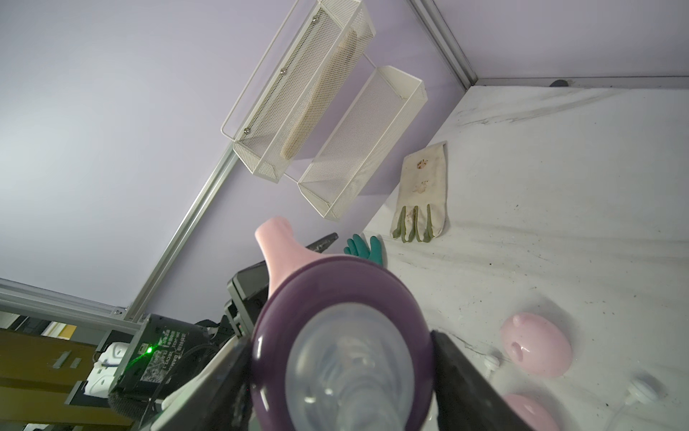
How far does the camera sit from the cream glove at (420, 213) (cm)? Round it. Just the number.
56
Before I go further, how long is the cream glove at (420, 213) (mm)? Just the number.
235
